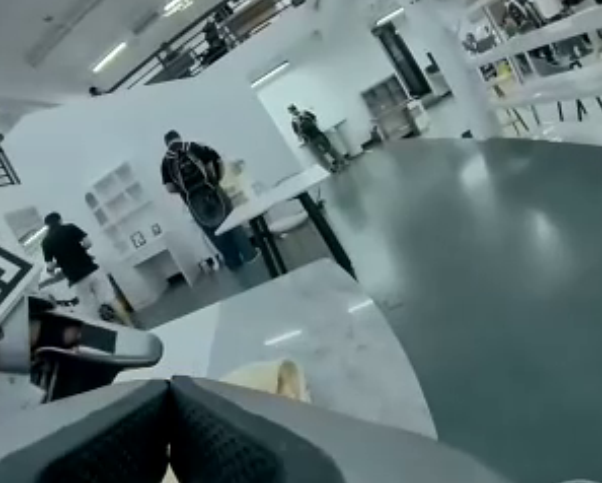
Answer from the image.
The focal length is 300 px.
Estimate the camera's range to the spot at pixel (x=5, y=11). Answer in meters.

Somewhere near 2.99 m.

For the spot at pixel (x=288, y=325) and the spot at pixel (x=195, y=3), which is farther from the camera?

The spot at pixel (x=195, y=3).

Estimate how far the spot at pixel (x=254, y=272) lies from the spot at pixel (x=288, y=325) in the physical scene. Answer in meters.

Straight line: 2.66 m.

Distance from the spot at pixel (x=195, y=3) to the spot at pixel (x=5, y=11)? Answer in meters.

That's roughly 5.08 m.

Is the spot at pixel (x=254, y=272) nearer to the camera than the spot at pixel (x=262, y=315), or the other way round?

The spot at pixel (x=262, y=315) is nearer the lens.

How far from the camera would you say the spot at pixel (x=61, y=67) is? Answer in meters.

It's 5.65 m away.

